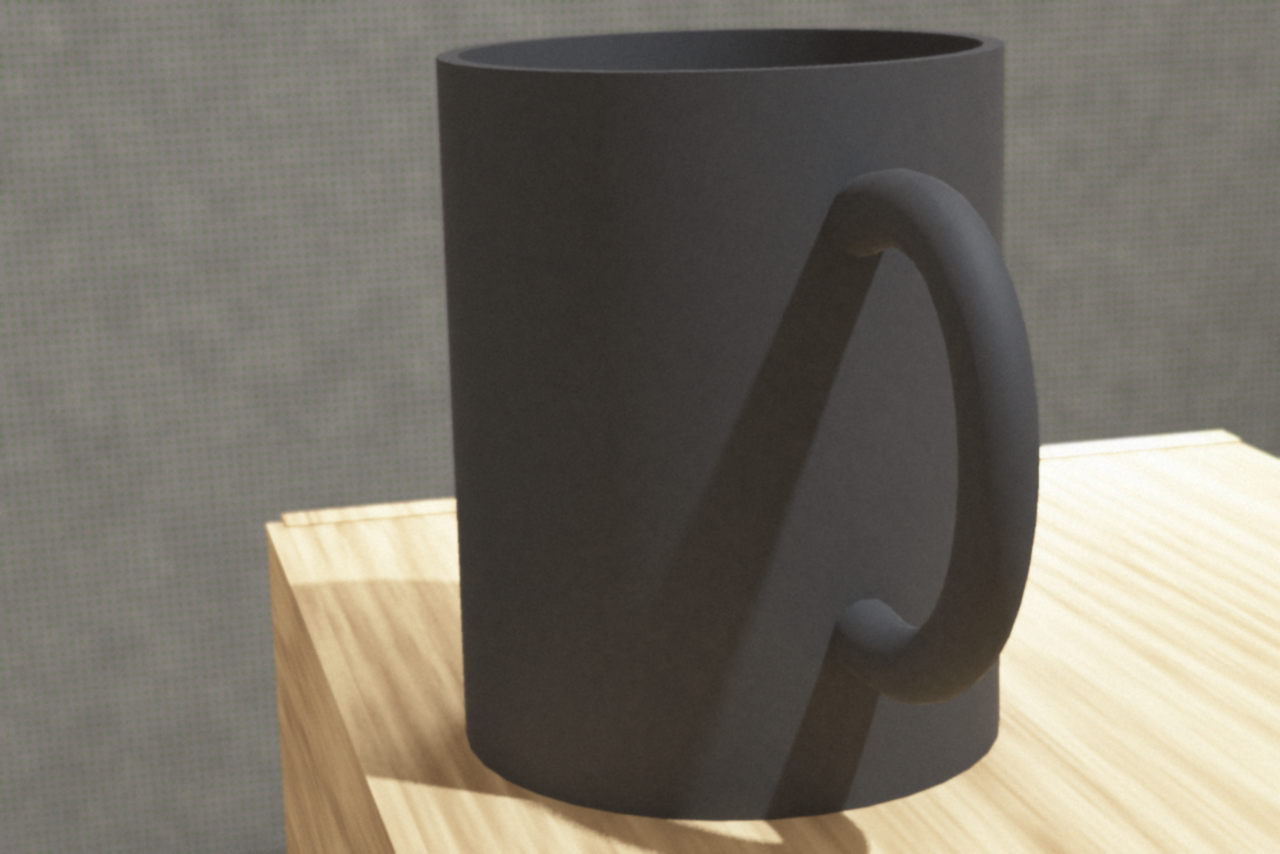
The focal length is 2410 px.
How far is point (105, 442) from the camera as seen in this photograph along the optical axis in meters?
2.798

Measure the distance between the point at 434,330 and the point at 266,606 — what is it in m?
0.387

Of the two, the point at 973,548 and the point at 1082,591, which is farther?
the point at 1082,591

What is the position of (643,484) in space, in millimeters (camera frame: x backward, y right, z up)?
(-318, 0, -8)

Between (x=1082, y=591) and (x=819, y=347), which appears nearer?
(x=819, y=347)

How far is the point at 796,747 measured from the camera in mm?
325

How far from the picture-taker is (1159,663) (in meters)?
0.385

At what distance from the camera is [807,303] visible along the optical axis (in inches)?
12.26

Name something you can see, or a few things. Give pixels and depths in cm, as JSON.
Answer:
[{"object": "mug", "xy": [734, 414], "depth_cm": 31.4}]

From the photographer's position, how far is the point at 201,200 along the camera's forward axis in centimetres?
276.6

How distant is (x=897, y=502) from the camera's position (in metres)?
0.323

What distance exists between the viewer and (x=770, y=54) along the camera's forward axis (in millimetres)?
379

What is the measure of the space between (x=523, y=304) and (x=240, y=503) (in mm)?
2575

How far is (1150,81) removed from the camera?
3026 mm

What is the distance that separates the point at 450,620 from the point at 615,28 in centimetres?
247.7

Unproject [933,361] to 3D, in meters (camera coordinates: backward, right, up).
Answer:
(-0.323, 0.039, 0.009)

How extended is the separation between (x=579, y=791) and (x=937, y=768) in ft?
0.164
